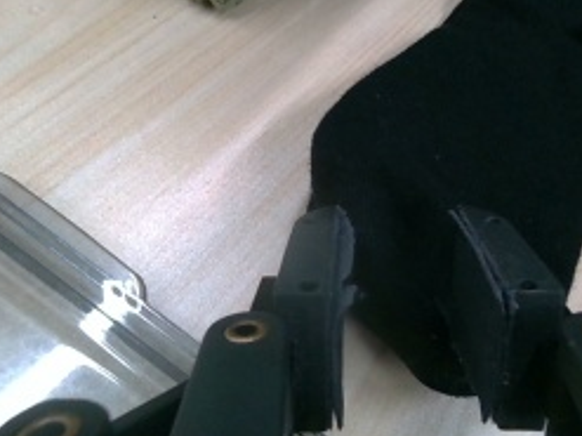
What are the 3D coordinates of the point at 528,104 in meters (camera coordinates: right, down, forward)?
(0.080, -0.038, 0.163)

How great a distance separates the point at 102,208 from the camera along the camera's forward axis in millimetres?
122

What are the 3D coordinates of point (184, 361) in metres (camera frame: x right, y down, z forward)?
(-0.022, 0.030, 0.109)

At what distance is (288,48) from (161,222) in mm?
71

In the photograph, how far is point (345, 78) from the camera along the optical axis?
0.522 ft

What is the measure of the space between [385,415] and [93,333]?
6.5 cm

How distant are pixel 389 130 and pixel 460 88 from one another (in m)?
0.04

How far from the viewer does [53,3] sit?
0.14 m

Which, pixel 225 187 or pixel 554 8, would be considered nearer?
pixel 225 187

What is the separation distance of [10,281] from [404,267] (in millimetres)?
79

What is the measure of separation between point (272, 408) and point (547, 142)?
0.14m

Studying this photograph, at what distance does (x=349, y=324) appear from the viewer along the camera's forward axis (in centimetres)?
11.8

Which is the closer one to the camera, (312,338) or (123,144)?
(312,338)

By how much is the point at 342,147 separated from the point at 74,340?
0.07 meters

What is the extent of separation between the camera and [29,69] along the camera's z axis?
13.4 cm

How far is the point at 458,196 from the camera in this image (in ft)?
0.40

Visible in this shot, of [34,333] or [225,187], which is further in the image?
[225,187]

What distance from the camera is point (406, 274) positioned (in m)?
0.10

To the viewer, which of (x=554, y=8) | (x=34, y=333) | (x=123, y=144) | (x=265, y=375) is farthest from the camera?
(x=554, y=8)

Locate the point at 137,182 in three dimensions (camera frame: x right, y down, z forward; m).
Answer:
(-0.036, -0.009, 0.127)

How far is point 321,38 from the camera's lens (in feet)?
0.54

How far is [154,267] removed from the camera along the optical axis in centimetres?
11.9

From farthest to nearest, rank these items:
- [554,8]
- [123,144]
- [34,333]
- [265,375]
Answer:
[554,8], [123,144], [34,333], [265,375]
